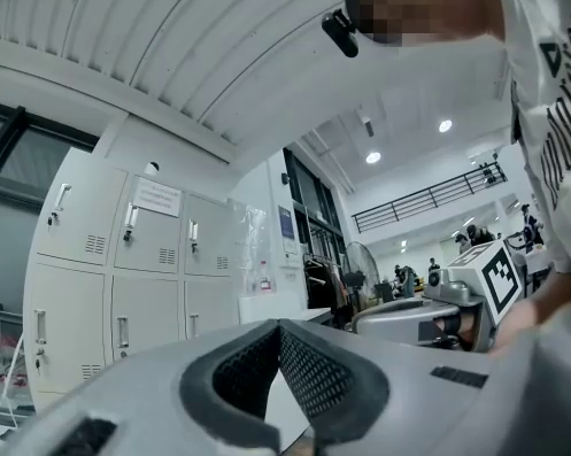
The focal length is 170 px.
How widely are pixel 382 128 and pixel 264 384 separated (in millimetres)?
5534

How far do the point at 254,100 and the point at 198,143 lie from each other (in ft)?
2.210

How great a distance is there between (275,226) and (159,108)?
1.767 m

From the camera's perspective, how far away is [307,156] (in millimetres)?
4495

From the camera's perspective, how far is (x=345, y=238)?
5466mm

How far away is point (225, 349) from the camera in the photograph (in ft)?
0.210

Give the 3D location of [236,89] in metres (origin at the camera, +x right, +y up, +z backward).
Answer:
(-0.411, 1.218, -1.254)

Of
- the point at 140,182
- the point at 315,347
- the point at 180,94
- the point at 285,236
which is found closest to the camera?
the point at 315,347

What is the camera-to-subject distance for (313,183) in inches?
201.22

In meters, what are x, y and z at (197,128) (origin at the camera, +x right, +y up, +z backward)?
(-0.844, 0.984, -1.444)

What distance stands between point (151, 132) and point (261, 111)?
1027 mm

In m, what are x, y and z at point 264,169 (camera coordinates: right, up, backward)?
(-0.293, 0.850, -2.433)

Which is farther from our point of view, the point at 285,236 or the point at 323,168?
the point at 323,168

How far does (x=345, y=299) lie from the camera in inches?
92.03

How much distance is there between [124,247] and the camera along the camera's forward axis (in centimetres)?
51.1

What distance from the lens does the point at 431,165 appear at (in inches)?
191.17

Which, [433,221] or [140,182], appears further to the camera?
[433,221]

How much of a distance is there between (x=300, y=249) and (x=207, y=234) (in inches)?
70.48

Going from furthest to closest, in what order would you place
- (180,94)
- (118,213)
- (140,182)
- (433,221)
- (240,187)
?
(433,221) → (240,187) → (180,94) → (140,182) → (118,213)

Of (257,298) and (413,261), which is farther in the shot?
(413,261)

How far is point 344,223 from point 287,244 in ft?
12.561

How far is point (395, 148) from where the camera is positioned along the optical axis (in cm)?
472.3

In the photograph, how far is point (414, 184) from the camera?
5138 mm
